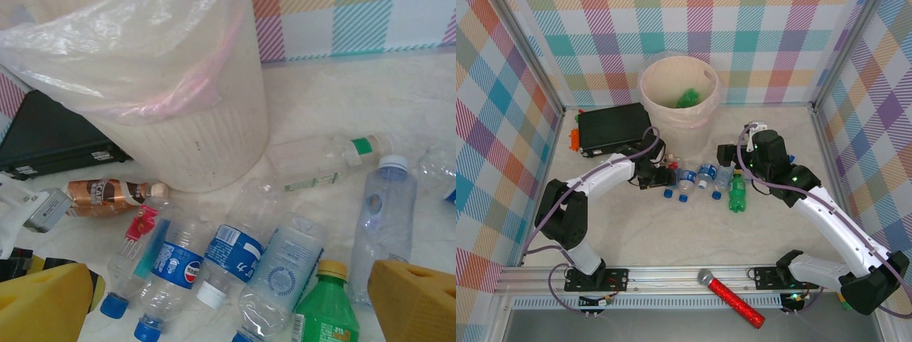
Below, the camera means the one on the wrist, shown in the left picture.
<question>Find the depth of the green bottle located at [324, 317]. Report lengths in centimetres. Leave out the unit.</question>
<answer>26.3</answer>
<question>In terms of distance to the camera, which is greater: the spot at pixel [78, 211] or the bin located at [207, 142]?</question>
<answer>spot at pixel [78, 211]</answer>
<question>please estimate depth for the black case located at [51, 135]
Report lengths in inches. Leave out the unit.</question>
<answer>20.4</answer>
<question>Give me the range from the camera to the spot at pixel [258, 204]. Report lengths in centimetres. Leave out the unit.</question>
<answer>33.6</answer>
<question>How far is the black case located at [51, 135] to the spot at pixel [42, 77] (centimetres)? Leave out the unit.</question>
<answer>33.4</answer>
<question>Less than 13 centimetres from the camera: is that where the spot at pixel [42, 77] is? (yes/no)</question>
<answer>No</answer>
